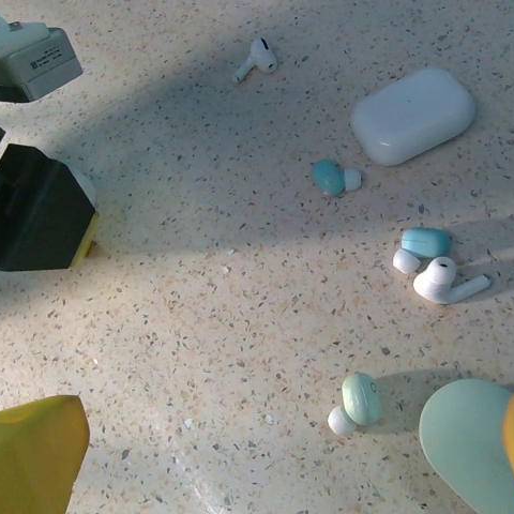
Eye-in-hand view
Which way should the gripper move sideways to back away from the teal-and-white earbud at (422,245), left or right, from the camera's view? left
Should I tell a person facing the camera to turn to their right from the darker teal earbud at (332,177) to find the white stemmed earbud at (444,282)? no
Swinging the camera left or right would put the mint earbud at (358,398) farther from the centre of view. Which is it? left
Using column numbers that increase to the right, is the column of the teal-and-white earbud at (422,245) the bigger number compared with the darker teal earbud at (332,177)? yes
